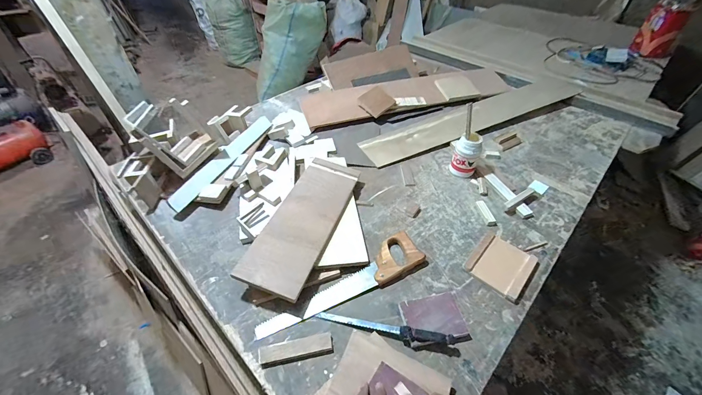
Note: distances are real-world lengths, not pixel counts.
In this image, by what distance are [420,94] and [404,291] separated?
0.888 m

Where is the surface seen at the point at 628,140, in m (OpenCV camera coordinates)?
(1.047, -0.216, 1.128)

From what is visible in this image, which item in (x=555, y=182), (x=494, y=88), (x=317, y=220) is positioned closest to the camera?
(x=317, y=220)

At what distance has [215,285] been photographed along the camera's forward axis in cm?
71.6

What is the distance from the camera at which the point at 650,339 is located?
1.380 meters

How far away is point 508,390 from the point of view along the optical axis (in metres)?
1.274

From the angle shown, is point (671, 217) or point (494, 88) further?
point (671, 217)

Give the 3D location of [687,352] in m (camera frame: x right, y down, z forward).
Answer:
(1.490, 0.686, 1.323)

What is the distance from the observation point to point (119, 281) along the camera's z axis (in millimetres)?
1591

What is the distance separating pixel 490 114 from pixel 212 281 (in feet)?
3.862

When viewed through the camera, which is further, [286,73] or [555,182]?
[286,73]

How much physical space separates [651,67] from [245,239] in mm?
2169

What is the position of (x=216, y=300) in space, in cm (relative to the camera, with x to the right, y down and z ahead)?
(-31.1, 23.9, 69.1)

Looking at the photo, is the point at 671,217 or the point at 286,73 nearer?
the point at 671,217

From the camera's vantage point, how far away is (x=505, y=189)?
0.925 meters

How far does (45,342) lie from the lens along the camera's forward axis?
1371 mm

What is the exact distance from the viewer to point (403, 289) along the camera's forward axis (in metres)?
0.706

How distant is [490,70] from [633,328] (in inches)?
55.39

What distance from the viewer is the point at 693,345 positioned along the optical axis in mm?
1342

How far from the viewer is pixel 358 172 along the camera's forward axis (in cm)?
92.0

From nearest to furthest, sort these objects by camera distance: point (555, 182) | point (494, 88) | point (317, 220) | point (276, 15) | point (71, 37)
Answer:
point (317, 220), point (555, 182), point (71, 37), point (494, 88), point (276, 15)

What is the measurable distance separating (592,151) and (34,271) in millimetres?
2636

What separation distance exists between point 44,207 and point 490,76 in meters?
2.736
